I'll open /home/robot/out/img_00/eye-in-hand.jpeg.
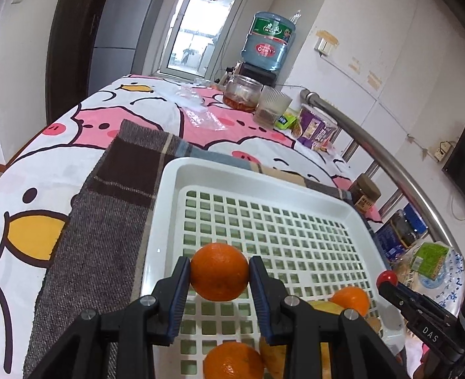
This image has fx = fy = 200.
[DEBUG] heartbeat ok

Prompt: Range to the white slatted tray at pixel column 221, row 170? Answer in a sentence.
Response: Seen from the camera, the white slatted tray at pixel column 221, row 170 lies at a depth of 9.4 in.

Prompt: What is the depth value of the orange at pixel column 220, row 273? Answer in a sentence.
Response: The estimated depth of the orange at pixel column 220, row 273 from the camera is 4.0 in.

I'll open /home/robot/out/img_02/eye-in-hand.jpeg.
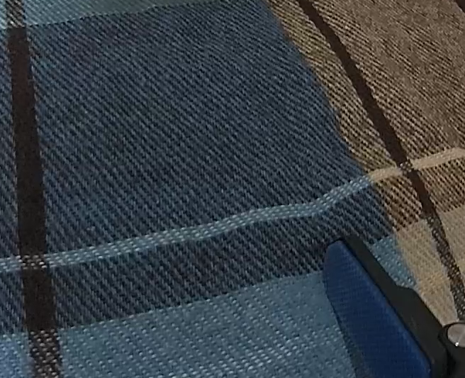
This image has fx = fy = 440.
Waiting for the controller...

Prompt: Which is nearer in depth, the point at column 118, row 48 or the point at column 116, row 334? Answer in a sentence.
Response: The nearer to the camera, of the point at column 118, row 48 and the point at column 116, row 334, is the point at column 116, row 334.

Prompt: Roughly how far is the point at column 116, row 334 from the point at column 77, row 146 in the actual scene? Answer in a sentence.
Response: Measured in 3D, the distance from the point at column 116, row 334 to the point at column 77, row 146 is 2.3 in.

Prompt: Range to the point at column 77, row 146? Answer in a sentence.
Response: The camera sees the point at column 77, row 146 at a depth of 4.9 in.

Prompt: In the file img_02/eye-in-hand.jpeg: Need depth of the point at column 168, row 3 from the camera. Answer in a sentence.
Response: The point at column 168, row 3 appears at a camera distance of 6.3 in.

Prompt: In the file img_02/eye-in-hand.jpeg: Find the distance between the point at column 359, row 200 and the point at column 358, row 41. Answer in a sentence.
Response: The real-world distance between the point at column 359, row 200 and the point at column 358, row 41 is approximately 2.8 in.

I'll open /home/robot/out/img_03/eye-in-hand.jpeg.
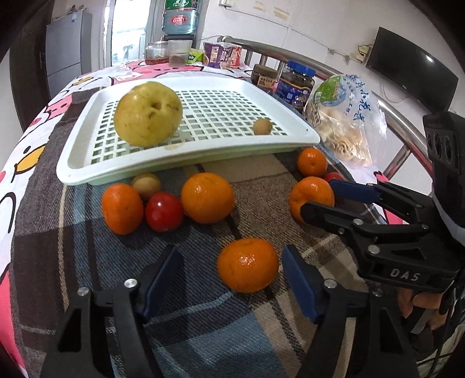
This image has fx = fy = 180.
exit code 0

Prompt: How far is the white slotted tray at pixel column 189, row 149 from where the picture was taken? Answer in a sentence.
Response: From the viewpoint of this photo, the white slotted tray at pixel column 189, row 149 is 5.5 in away.

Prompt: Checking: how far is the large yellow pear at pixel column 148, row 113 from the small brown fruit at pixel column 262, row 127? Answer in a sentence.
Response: The estimated distance from the small brown fruit at pixel column 262, row 127 to the large yellow pear at pixel column 148, row 113 is 5.4 in.

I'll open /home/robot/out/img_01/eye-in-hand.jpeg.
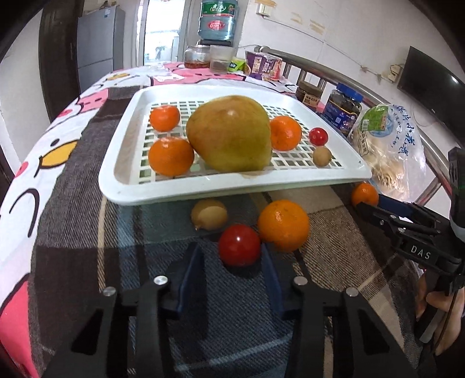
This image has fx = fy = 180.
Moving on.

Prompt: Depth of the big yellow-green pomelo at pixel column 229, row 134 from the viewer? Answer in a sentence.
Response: The big yellow-green pomelo at pixel column 229, row 134 lies at roughly 4.7 in from the camera.

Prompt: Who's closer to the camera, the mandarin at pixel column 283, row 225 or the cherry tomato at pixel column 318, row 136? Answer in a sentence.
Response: Weighing the mandarin at pixel column 283, row 225 against the cherry tomato at pixel column 318, row 136 for camera distance, the nearer is the mandarin.

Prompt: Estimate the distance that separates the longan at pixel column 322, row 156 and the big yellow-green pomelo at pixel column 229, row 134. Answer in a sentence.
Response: Between the longan at pixel column 322, row 156 and the big yellow-green pomelo at pixel column 229, row 134, the distance is 5.3 in.

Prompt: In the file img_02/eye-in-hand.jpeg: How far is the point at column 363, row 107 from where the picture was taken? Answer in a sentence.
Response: Looking through the camera, the point at column 363, row 107 is about 5.9 in away.

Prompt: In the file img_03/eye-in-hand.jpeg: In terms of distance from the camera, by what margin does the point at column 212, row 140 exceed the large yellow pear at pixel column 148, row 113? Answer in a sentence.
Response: The additional distance from the camera to the point at column 212, row 140, beyond the large yellow pear at pixel column 148, row 113, is 1.0 in.

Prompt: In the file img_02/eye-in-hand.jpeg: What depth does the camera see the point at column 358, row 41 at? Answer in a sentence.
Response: From where the picture was taken, the point at column 358, row 41 is about 6.6 in away.

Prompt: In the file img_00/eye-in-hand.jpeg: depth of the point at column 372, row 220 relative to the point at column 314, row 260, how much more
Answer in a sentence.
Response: Seen from the camera, the point at column 372, row 220 lies further off than the point at column 314, row 260 by about 7.8 in.

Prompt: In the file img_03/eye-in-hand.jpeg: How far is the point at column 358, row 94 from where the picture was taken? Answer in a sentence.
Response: The point at column 358, row 94 has a depth from the camera of 8.0 in.

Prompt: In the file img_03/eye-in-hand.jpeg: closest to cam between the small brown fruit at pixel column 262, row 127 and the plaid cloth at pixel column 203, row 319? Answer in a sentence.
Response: Between the small brown fruit at pixel column 262, row 127 and the plaid cloth at pixel column 203, row 319, the one closer to the camera is the plaid cloth.

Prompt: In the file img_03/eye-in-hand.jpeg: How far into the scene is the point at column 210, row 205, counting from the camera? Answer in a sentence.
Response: From the lens, the point at column 210, row 205 is about 4.8 in away.

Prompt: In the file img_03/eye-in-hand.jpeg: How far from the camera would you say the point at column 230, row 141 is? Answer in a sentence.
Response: From the look of it, the point at column 230, row 141 is 6.2 in from the camera.

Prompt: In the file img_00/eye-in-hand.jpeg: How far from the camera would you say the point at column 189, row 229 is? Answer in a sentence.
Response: The range from the camera to the point at column 189, row 229 is 7.4 in.

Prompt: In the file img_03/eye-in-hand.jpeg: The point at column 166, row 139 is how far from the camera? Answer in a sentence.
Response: The camera sees the point at column 166, row 139 at a depth of 7.3 in.

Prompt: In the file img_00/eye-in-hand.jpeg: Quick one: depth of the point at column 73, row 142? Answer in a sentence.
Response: The depth at the point at column 73, row 142 is 9.2 in.

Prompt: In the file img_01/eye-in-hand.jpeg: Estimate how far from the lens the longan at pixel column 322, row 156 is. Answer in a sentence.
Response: The longan at pixel column 322, row 156 sits 7.6 in from the camera.

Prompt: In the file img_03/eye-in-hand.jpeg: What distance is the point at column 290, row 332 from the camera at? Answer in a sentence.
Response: The point at column 290, row 332 lies at roughly 3.8 in from the camera.

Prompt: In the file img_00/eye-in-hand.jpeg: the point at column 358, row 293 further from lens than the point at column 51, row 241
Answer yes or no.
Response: yes

